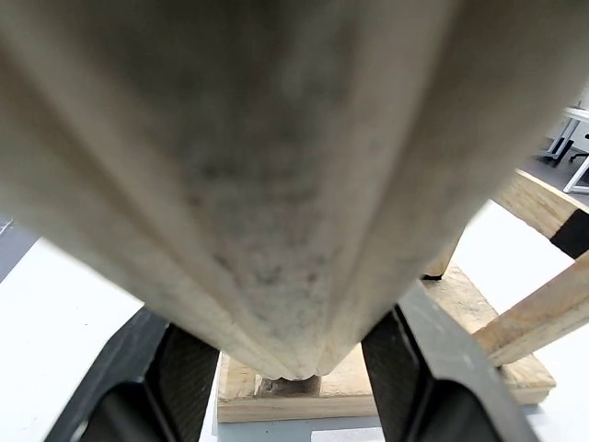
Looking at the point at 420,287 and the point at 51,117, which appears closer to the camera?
the point at 51,117

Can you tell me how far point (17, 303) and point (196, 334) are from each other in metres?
0.253

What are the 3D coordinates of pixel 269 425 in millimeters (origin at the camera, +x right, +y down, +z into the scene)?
(-14, 112, 167)

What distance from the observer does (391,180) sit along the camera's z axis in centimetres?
4.1

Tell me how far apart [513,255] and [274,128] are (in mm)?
426

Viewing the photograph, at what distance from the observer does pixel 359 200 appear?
0.138 feet

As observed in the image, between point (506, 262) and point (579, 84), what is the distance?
382mm

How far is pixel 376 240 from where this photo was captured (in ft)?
0.160

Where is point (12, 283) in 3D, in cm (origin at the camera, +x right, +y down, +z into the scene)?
(-24.2, 3.9, 23.9)

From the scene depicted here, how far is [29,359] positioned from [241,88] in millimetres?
253

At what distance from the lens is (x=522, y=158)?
0.125 feet

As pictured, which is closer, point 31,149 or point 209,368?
point 31,149

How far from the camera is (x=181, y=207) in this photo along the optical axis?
41mm

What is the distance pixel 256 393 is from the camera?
16.3cm

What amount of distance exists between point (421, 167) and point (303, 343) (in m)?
0.051

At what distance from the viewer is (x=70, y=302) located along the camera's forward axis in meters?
0.229

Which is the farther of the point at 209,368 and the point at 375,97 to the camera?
the point at 209,368

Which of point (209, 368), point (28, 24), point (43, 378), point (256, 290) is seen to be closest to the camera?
point (28, 24)

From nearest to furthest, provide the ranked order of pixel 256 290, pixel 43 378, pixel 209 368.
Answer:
pixel 256 290, pixel 209 368, pixel 43 378

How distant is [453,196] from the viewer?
0.041 metres

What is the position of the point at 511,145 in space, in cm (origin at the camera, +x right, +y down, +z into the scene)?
(2.8, -1.2, 3.6)

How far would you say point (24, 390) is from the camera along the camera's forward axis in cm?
17.1

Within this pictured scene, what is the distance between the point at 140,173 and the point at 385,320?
5.9 centimetres
